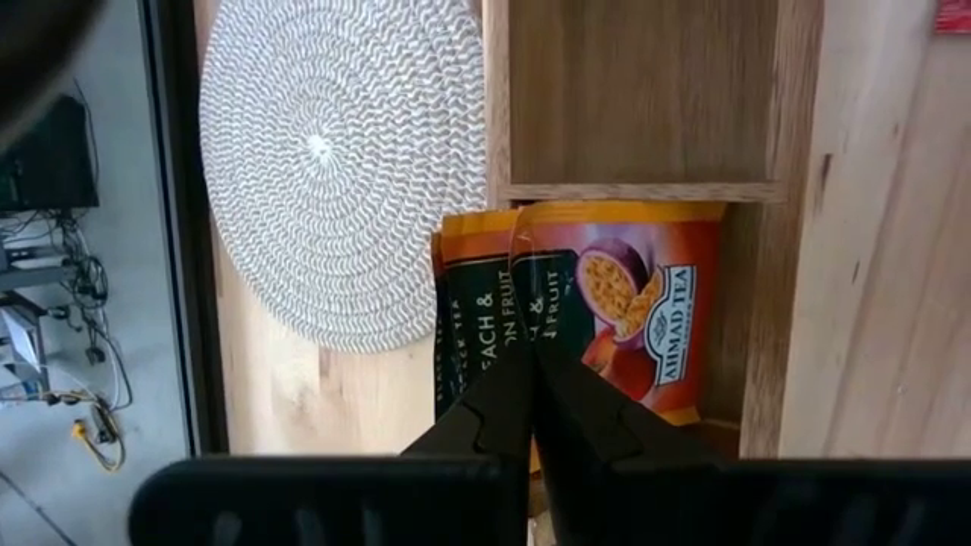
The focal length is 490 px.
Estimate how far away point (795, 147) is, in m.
0.103
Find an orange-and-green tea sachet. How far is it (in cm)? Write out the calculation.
Position in the image: (478, 311)
Edges: (449, 303), (513, 299)
Apparent size = sqrt((513 - 449)^2 + (303 - 299)^2) = 64 px
True size ≈ 1.6 cm
Distance = focal length * true size / apparent size = 490 * 1.6 / 64 = 12.2 cm
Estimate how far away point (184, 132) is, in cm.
28.0
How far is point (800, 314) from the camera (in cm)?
14.8
